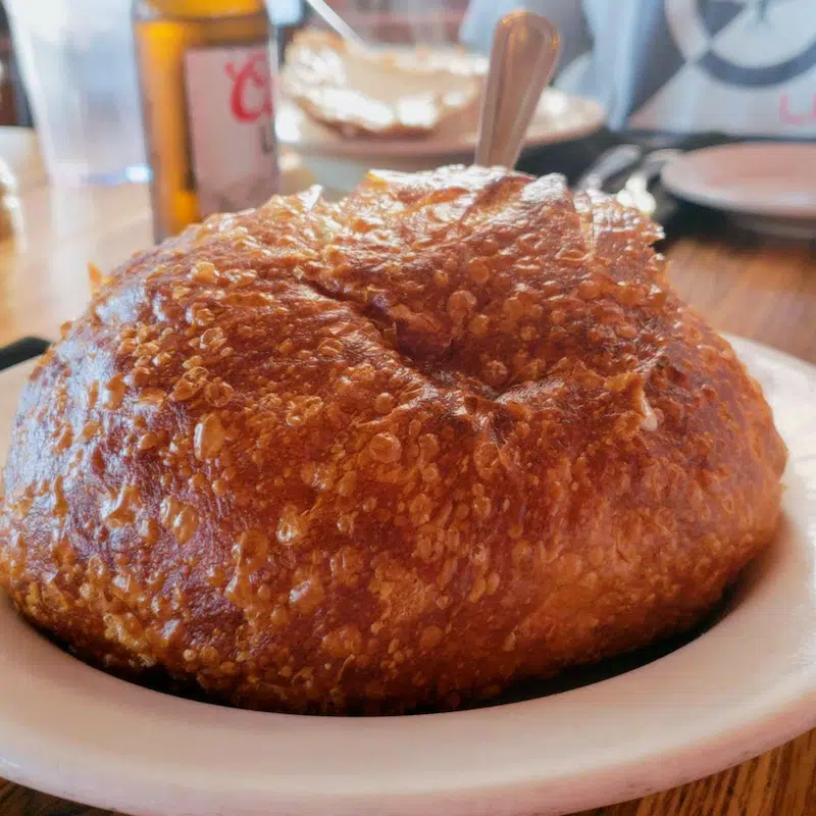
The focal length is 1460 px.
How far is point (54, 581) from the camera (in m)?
0.505
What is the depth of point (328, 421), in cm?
49.5
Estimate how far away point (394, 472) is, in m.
0.491
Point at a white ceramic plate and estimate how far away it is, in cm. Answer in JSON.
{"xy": [422, 152], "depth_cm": 92.4}
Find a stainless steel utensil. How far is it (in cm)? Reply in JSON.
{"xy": [514, 85], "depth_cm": 62.3}
